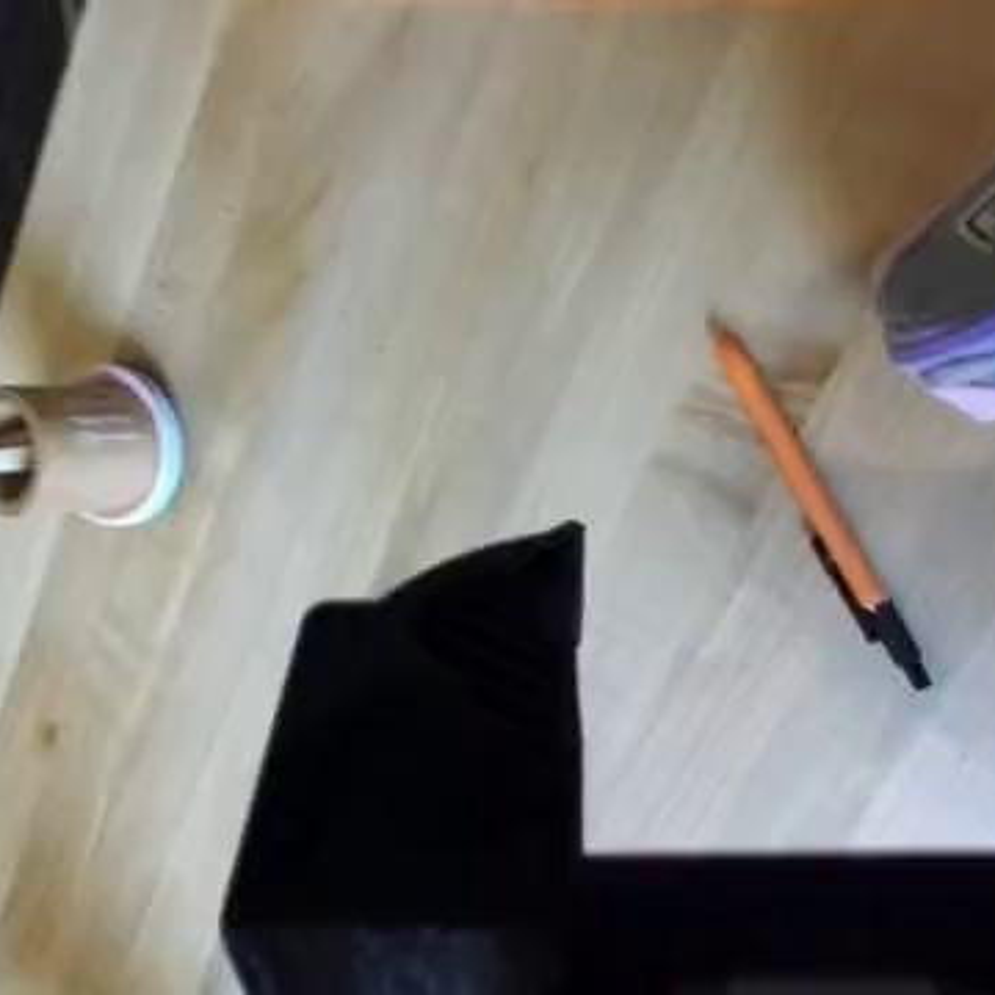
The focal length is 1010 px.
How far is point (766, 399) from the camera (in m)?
0.372
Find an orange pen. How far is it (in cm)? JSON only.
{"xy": [813, 504], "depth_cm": 36.6}
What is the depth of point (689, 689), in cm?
40.2
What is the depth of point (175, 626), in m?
0.511
